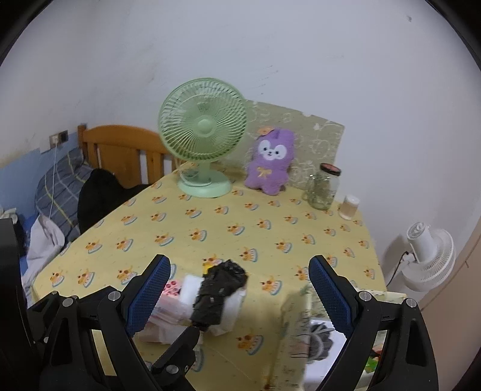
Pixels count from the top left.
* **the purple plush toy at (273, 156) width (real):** 11.9 cm
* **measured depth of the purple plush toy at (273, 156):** 55.6 cm
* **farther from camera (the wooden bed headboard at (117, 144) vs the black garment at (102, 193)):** the wooden bed headboard
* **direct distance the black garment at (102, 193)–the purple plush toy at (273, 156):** 75.3 cm
